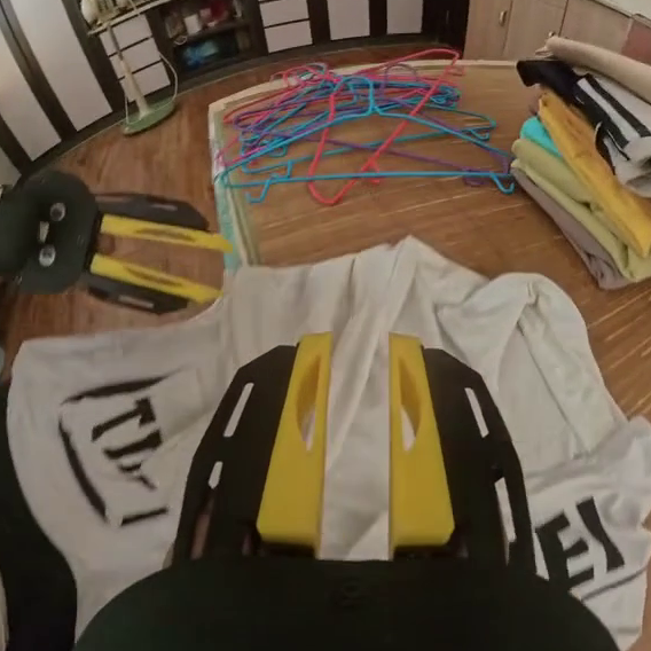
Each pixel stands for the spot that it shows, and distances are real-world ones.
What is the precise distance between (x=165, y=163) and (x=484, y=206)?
175.0cm

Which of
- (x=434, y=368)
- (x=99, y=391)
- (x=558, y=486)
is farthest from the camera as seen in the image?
(x=99, y=391)

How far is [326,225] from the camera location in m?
0.398

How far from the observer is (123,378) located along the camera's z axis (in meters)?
0.297

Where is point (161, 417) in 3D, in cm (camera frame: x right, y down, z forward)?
(-15.8, 8.6, 27.7)

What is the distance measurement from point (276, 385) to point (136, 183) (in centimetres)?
190.1

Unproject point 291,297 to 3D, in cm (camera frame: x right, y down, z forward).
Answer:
(-3.4, -2.9, 32.4)

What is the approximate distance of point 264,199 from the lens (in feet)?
1.427

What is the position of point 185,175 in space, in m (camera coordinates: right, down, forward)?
(-0.705, -0.747, 1.431)

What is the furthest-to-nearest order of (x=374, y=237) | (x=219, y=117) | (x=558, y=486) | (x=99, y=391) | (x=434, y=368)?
(x=219, y=117) → (x=374, y=237) → (x=99, y=391) → (x=558, y=486) → (x=434, y=368)

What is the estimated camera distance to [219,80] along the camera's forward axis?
2059mm

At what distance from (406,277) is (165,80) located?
2.816 metres

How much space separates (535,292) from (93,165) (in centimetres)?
259.7

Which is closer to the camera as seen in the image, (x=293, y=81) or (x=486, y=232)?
(x=486, y=232)

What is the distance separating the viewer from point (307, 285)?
329mm

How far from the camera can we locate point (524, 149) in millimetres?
362

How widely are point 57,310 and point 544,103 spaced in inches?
67.92

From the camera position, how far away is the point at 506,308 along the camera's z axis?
0.972 ft

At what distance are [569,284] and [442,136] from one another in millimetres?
332

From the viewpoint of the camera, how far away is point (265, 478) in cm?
6.8

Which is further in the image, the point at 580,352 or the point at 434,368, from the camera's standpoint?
the point at 580,352

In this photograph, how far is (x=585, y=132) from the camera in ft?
0.827
